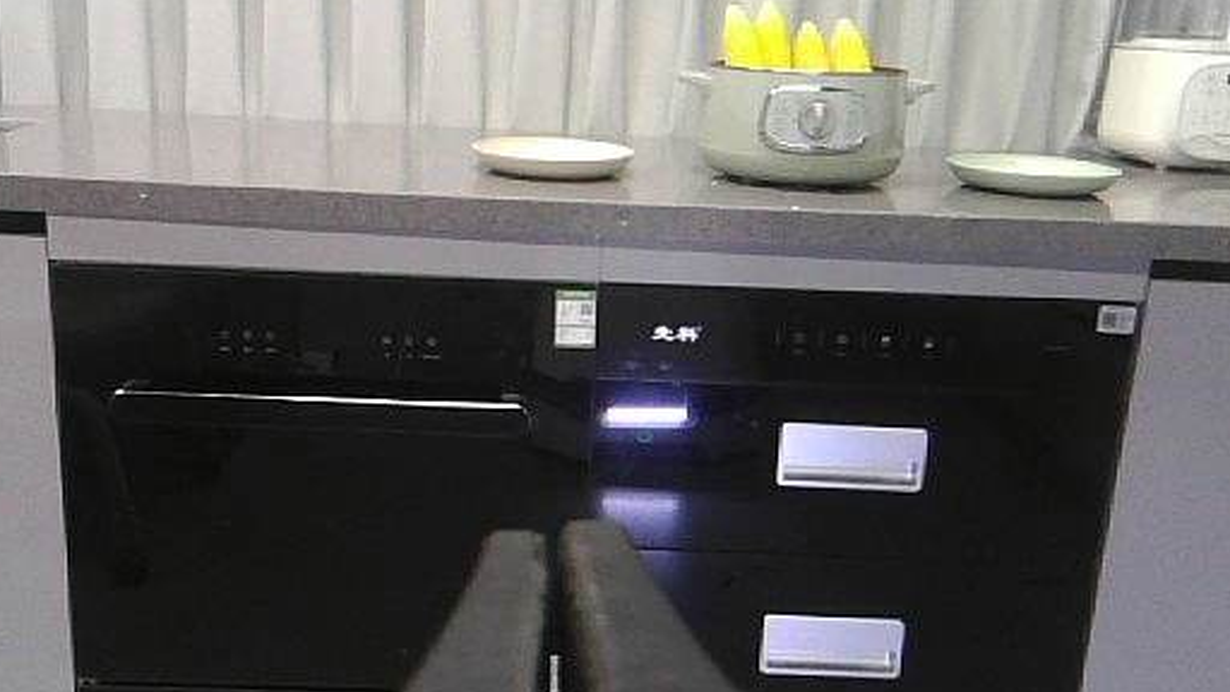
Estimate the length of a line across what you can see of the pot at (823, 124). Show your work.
Real size: about 23.1 cm
Opposite edges: (703, 122), (905, 127)
Size in pixels = sqrt((905 - 703)^2 + (127 - 122)^2) = 202 px
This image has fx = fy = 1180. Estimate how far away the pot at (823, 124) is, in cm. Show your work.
Depth = focal length * real size / size in pixels = 1180 * 23.1 / 202 = 134.9 cm
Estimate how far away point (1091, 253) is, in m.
1.261
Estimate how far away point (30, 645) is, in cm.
137.1
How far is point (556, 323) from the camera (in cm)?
128.8
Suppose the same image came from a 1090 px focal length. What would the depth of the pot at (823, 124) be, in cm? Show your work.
Depth = focal length * real size / size in pixels = 1090 * 23.1 / 202 = 124.6 cm
